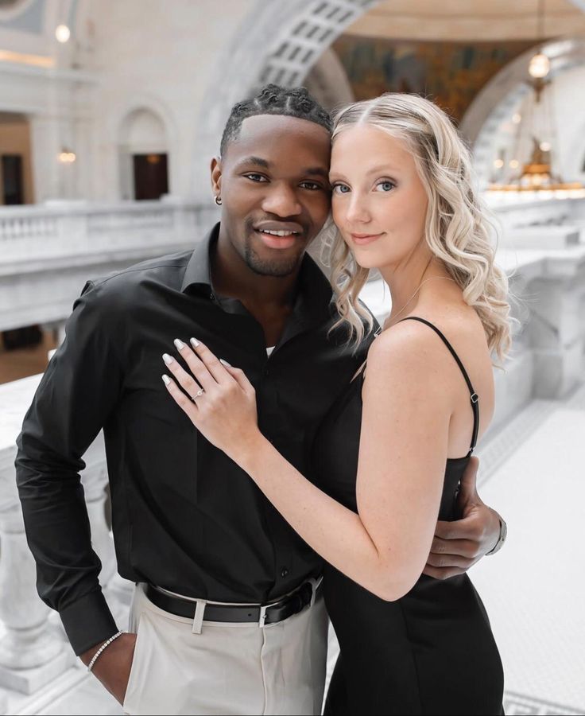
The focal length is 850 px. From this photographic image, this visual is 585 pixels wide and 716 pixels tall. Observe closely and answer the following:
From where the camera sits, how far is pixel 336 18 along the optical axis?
57.3 ft

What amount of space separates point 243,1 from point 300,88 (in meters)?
16.0

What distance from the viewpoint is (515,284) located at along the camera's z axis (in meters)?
4.47

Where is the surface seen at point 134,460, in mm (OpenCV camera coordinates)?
(-334, 216, 1795)

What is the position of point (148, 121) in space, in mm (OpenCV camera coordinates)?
(-3151, -5165, 18531)

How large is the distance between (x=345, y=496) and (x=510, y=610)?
0.72m

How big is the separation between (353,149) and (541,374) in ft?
10.9

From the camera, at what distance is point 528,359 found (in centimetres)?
493

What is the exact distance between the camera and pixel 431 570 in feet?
5.71

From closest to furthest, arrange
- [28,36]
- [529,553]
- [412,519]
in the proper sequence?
[412,519] < [529,553] < [28,36]

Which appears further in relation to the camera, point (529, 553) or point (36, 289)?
point (36, 289)

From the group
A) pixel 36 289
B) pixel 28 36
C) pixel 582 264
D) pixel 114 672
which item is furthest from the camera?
pixel 28 36

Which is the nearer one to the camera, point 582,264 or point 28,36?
point 582,264

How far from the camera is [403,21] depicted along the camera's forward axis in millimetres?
26078

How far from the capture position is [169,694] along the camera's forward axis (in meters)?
1.79

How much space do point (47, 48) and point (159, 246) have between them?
16.2 ft

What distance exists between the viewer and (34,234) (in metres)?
12.9

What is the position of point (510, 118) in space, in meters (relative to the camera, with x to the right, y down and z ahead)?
(7.47, -8.21, 29.06)

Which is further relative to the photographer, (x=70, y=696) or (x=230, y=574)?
(x=70, y=696)

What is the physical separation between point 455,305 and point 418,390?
24 cm

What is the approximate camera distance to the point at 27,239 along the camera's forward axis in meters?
12.8

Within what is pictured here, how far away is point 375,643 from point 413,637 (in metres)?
0.09

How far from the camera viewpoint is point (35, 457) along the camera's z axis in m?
1.74
